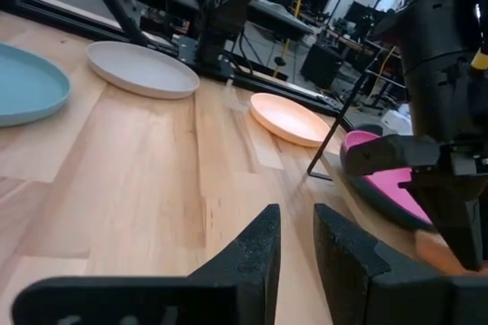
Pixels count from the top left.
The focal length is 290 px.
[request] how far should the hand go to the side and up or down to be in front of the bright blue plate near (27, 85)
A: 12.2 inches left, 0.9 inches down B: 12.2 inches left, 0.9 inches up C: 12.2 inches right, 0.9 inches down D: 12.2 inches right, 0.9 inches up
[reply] B: 12.2 inches left, 0.9 inches up
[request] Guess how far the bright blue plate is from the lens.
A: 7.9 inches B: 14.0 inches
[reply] B: 14.0 inches
